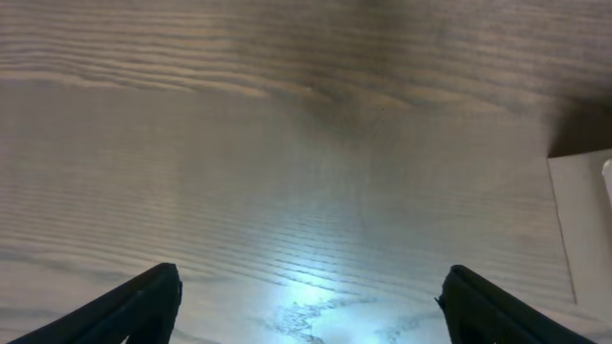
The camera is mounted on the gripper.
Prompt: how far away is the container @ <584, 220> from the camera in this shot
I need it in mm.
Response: approximately 244 mm

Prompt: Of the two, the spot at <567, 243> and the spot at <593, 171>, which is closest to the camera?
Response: the spot at <593, 171>

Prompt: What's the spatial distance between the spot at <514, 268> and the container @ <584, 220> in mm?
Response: approximately 68 mm

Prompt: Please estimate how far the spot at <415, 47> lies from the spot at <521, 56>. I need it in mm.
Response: approximately 95 mm

